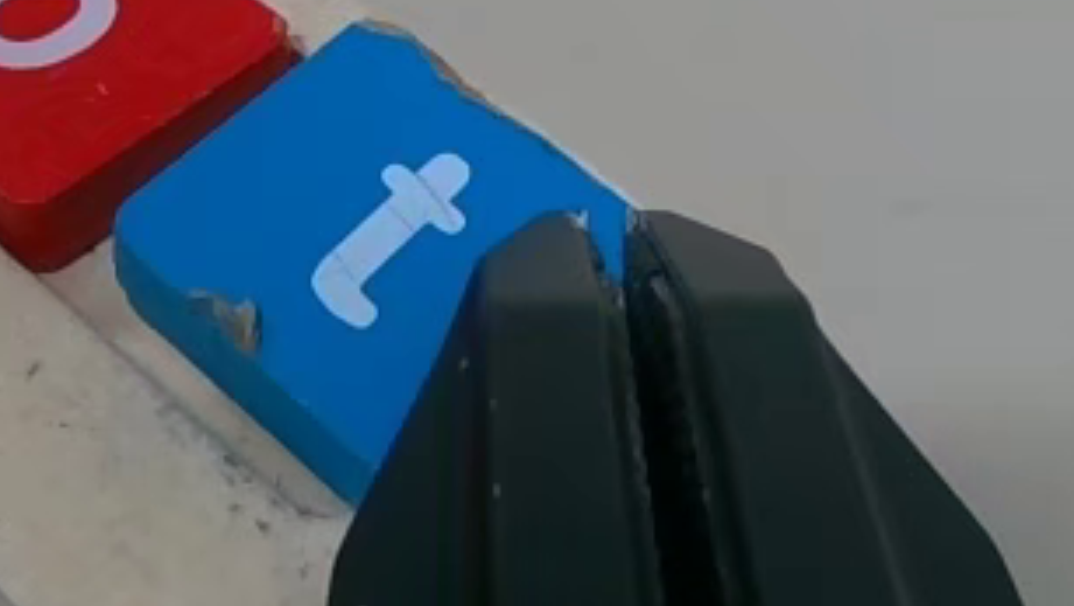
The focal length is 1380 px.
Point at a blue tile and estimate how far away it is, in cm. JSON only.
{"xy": [341, 208], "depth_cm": 10.9}
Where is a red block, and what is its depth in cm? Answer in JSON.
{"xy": [54, 50], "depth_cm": 12.2}
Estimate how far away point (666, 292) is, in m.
0.083
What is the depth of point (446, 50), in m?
0.136
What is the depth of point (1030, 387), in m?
0.113
